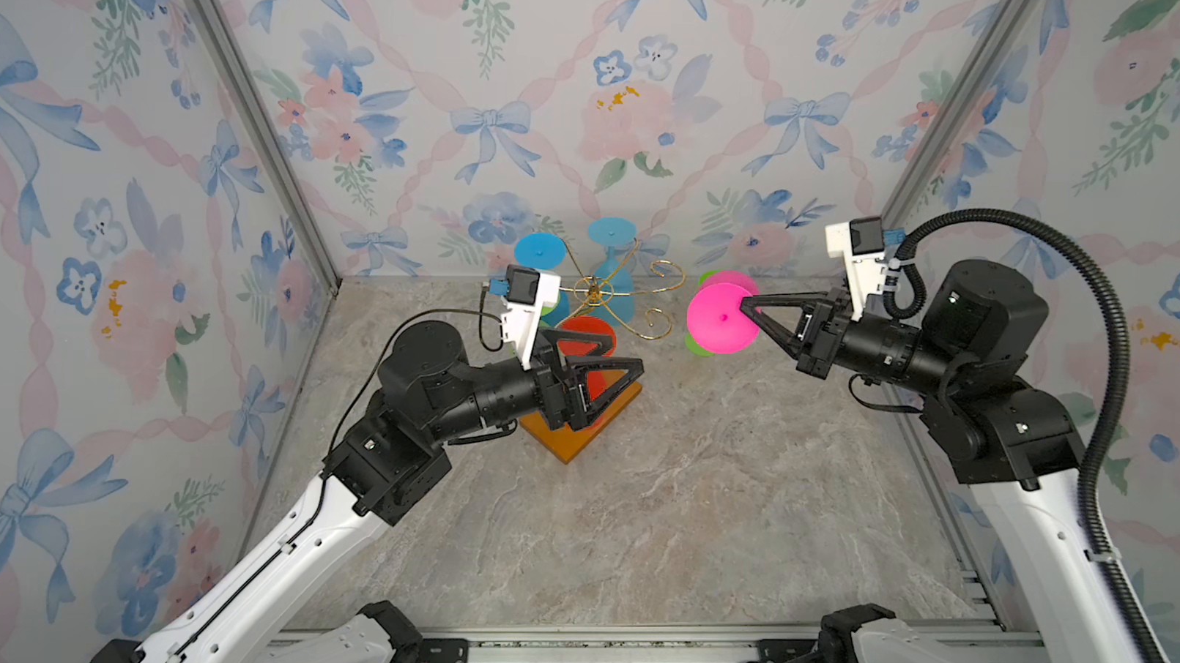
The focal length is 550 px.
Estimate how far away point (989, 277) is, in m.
0.434
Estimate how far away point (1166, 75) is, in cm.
62.3
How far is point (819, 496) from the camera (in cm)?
92.1
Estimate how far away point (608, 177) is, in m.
1.069
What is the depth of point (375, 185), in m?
1.079
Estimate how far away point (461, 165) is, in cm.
105.0
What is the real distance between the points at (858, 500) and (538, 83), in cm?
88.9
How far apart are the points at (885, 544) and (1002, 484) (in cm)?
54.1
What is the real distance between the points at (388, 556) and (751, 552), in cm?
57.0
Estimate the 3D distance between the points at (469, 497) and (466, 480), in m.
0.031
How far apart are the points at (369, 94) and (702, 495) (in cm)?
88.9
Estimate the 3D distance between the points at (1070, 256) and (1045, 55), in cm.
64.5
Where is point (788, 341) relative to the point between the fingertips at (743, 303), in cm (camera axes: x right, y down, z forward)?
3.5, 4.0, -2.7
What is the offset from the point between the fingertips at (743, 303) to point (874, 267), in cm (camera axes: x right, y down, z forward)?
9.7, -2.9, -7.0
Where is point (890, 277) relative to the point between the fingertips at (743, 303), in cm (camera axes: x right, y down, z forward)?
10.9, -1.9, -7.3
